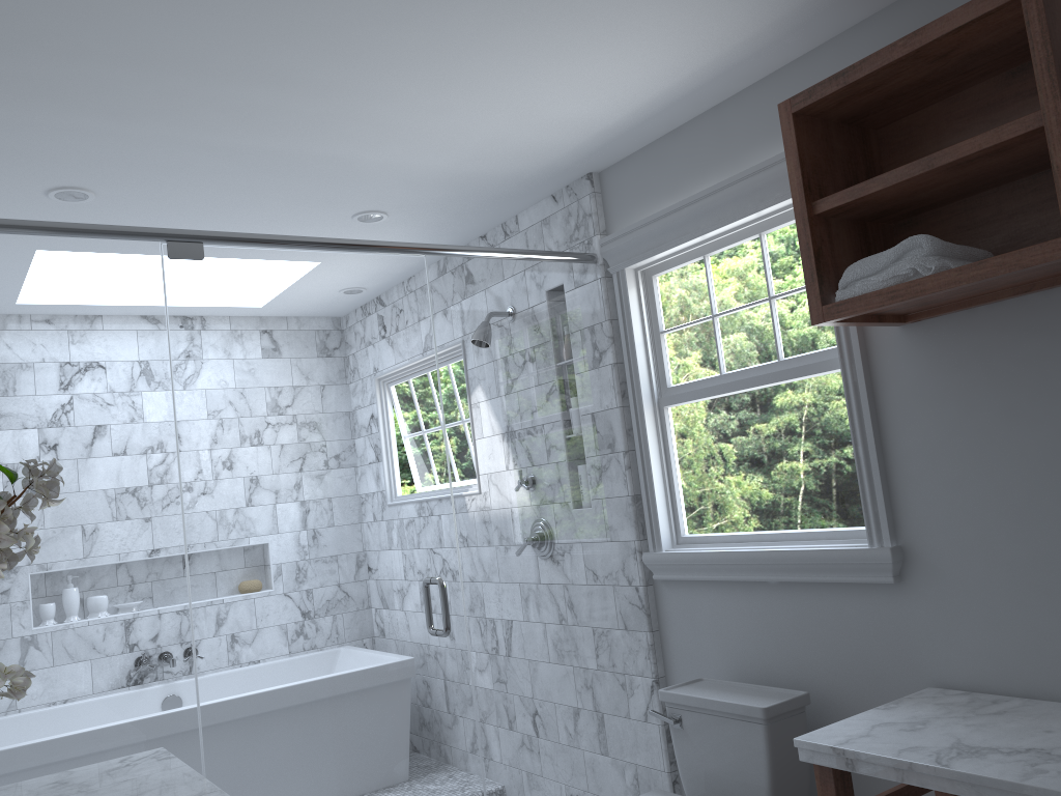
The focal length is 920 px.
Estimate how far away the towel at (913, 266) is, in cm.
217.3
